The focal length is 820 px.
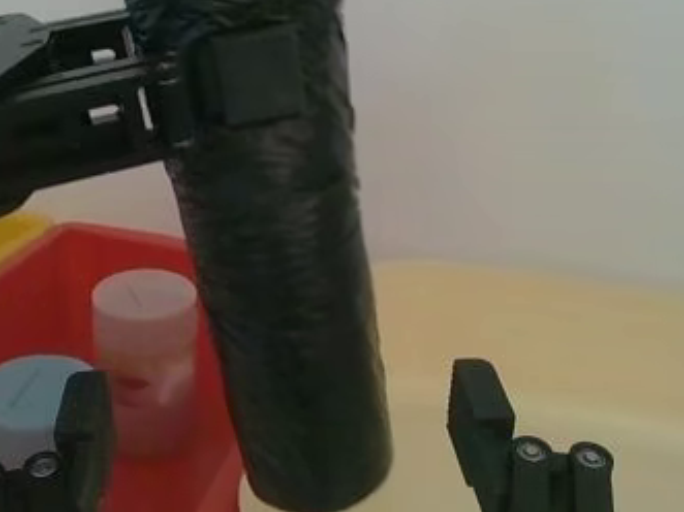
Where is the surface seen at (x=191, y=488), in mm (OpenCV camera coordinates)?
(-67, 102, 359)

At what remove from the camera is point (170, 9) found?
0.15 m

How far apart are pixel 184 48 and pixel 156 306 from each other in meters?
0.20

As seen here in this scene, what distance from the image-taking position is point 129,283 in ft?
1.16

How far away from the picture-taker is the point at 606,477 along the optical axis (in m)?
0.15

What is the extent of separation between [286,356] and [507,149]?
29.8 cm

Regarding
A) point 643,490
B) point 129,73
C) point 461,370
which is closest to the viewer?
point 129,73

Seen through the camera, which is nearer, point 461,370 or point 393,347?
point 461,370

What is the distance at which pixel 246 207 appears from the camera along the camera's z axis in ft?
0.53

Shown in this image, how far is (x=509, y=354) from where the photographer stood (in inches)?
17.08

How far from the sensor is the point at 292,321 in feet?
0.57

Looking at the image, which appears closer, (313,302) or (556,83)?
(313,302)

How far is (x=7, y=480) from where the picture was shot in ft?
0.46

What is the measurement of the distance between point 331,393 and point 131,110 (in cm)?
7.7

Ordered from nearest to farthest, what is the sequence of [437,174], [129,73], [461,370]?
1. [129,73]
2. [461,370]
3. [437,174]

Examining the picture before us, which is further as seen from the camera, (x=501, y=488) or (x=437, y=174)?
(x=437, y=174)

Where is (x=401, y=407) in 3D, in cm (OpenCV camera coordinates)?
(2.9, 7.6, 42.3)

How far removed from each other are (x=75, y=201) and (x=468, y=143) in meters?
0.25

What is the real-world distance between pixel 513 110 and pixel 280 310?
0.972 ft

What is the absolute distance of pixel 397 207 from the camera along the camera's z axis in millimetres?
477

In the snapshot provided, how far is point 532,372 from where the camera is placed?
1.424 feet

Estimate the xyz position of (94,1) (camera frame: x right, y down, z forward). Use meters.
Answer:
(-0.147, -0.152, 0.461)

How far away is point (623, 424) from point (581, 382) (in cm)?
2.6
